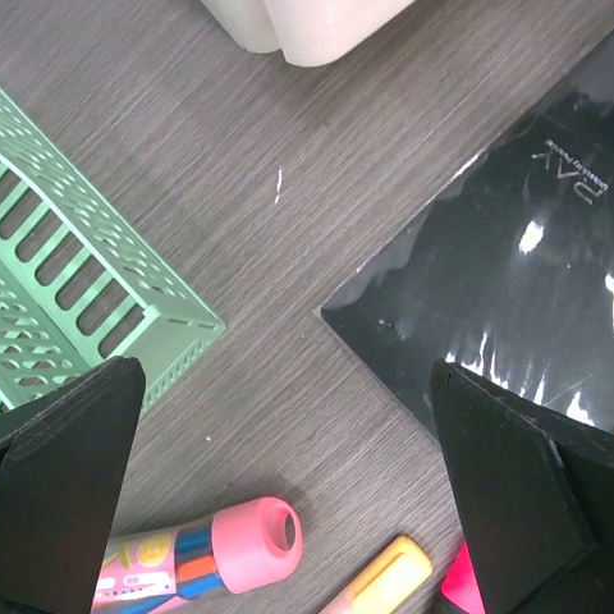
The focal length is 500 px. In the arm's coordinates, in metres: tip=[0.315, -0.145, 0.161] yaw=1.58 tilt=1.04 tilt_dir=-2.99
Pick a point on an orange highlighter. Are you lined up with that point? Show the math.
Orange highlighter: pixel (381, 587)
Spot straight below the gripper: (345, 377)
Error right in the picture ≈ 0.019 m
Error up in the picture ≈ -0.109 m
Picture right, in the arm's axes = (cos(yaw), sin(yaw)) = (cos(1.58), sin(1.58)) = (-0.009, 1.000)
Picture up, in the arm's axes = (-sin(yaw), cos(yaw)) = (-1.000, -0.009)
Move = error right · picture right + error up · picture up = 0.019 · (-0.009, 1.000) + (-0.109) · (-1.000, -0.009) = (0.109, 0.020) m
New position = tip + move = (0.315, -0.145) + (0.109, 0.020) = (0.424, -0.125) m
Length of the move = √(0.109² + 0.020²) = 0.111 m
Lined up (within 0.02 m)? 0.111 ≥ 0.02, so no
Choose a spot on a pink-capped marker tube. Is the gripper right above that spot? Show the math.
Pink-capped marker tube: pixel (242, 549)
Spot straight below the gripper: (345, 377)
Error right in the picture ≈ -0.048 m
Error up in the picture ≈ -0.086 m
Picture right, in the arm's axes = (cos(yaw), sin(yaw)) = (cos(1.58), sin(1.58)) = (-0.009, 1.000)
Picture up, in the arm's axes = (-sin(yaw), cos(yaw)) = (-1.000, -0.009)
Move = error right · picture right + error up · picture up = -0.048 · (-0.009, 1.000) + (-0.086) · (-1.000, -0.009) = (0.086, -0.047) m
New position = tip + move = (0.315, -0.145) + (0.086, -0.047) = (0.401, -0.192) m
Length of the move = √(0.086² + (-0.047)²) = 0.098 m
Lined up (within 0.02 m)? 0.098 ≥ 0.02, so no
